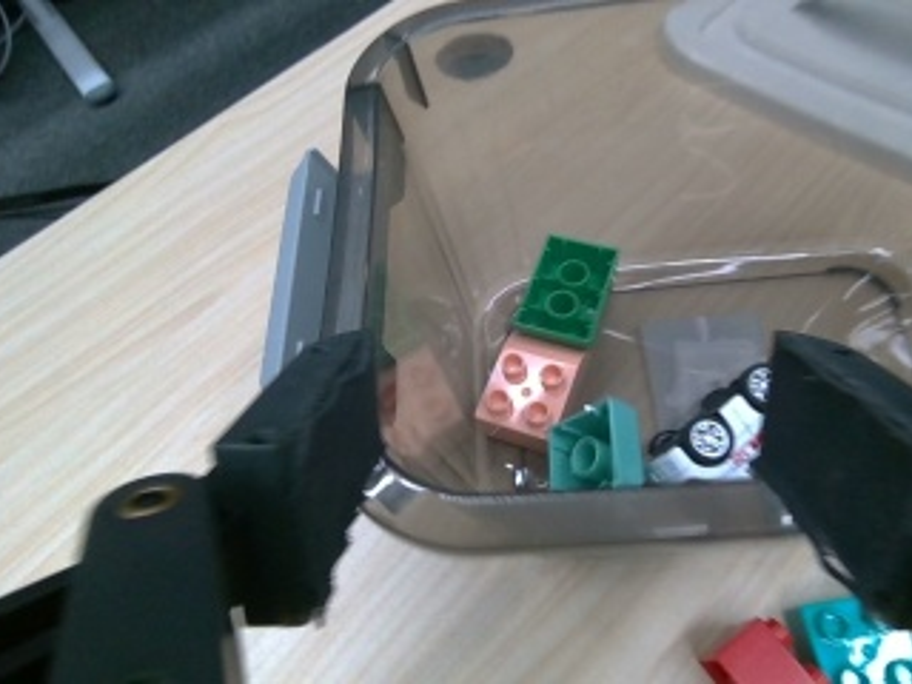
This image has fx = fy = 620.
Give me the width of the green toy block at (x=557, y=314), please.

3.2 cm

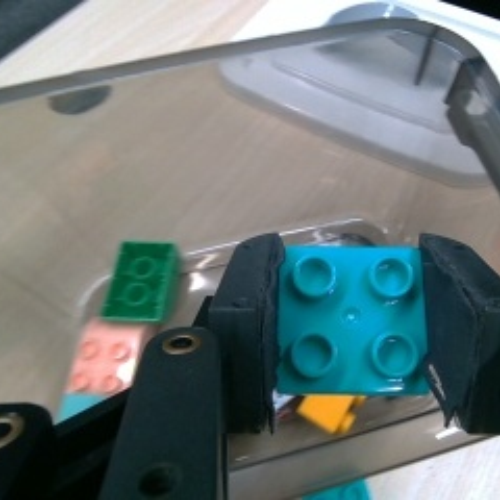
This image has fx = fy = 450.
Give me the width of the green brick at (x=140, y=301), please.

3.4 cm

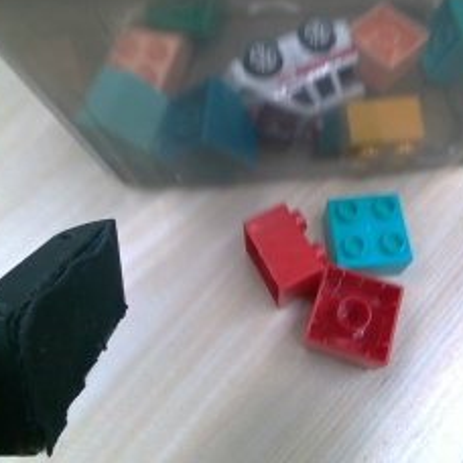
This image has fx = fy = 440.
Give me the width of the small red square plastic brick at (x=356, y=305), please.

3.2 cm

